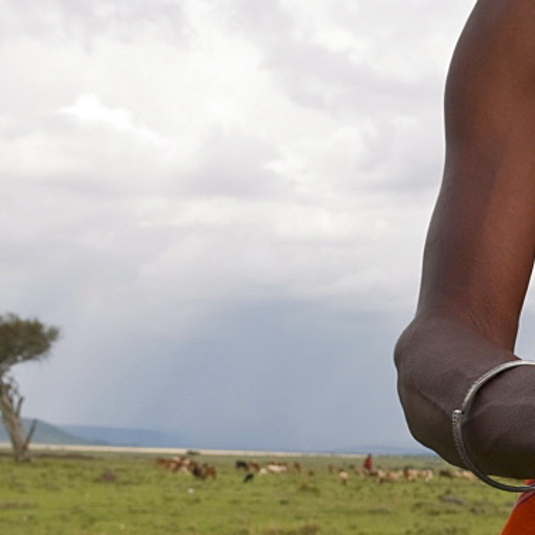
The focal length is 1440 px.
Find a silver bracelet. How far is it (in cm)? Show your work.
Location: (464, 416)
Endpoints: (485, 373), (494, 487)
Size in the image = sqrt((494 - 485)^2 + (487 - 373)^2) = 114 px
True size ≈ 5.5 cm
Depth = focal length * true size / size in the image = 1440 * 5.5 / 114 = 69.5 cm
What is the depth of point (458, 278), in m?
0.782
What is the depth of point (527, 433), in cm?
64.9
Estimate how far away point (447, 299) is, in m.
0.780
